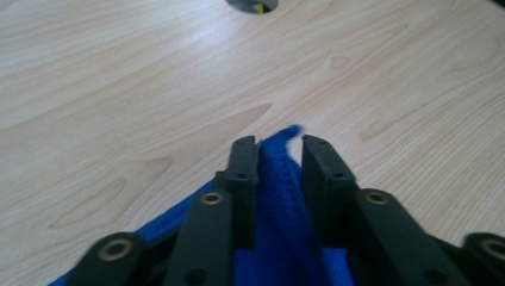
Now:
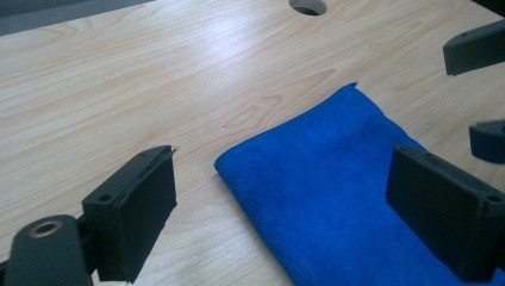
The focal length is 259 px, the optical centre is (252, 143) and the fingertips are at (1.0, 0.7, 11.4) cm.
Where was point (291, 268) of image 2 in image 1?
out of view
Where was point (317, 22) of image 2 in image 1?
[259, 24]
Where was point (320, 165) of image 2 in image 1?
out of view
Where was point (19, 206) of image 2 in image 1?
out of view
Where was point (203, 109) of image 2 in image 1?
[22, 190]
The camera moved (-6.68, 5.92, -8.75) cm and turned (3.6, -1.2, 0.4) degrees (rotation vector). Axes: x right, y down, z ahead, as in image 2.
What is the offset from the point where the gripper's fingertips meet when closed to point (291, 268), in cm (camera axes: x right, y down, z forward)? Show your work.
Match in image 1: out of view, so can't triangulate
Estimated depth: about 14.5 cm
Right of the camera = (x - centre x) * depth / focal length = (291 - 252) * 14.5 / 259 = 2.2 cm
Down from the camera = (y - centre y) * depth / focal length = (268 - 143) * 14.5 / 259 = 7.0 cm
Offset = (right, down, depth) - fingertips = (2.2, 7.0, 14.5) - (1.0, 0.7, 11.4) = (1.2, 6.3, 3.1) cm
Would closing now pinch that exact spot? no
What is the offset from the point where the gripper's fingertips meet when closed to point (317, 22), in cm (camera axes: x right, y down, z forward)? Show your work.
Match in image 1: (259, 24)
Lens distortion: small
Without the rotation = (259, 24) rotated by (-3.6, 1.2, -0.4) degrees = (263, 43)
Shift in x = 263 - 317 = -54 px
Pixels from centre = 263 - 252 = 11 px
Depth = (focal length * move right - pixels from centre * move ahead) / shift = (259 * (-6.68) - 11 * (-8.75)) / (-54) = (-1730.12 - (-96.25)) / (-54) = -1633.87 / (-54) = 30.3 cm
Right of the camera = (x - centre x) * depth / focal length = (317 - 252) * 30.3 / 259 = 7.6 cm
Down from the camera = (y - centre y) * depth / focal length = (22 - 143) * 30.3 / 259 = -14.2 cm
Offset = (right, down, depth) - fingertips = (7.6, -14.2, 30.3) - (1.0, 0.7, 11.4) = (6.6, -14.9, 18.9) cm
Would closing now pinch that exact spot? no
